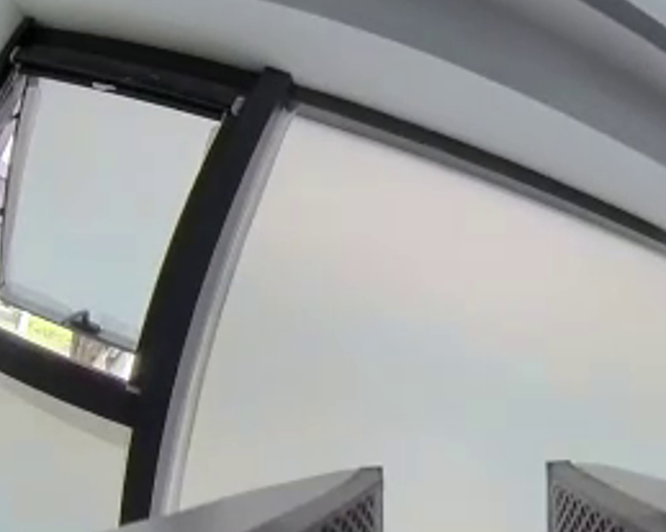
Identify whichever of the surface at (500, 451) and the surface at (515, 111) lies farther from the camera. surface at (500, 451)
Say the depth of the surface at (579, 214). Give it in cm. 100.3
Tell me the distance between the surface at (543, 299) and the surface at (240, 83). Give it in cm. 101.5
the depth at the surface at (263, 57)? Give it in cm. 93.8
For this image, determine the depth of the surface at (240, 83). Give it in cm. 99.9
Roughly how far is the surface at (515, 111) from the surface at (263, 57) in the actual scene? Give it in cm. 62.3
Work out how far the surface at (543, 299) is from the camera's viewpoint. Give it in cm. 98.7
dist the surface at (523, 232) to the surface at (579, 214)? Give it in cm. 20.5
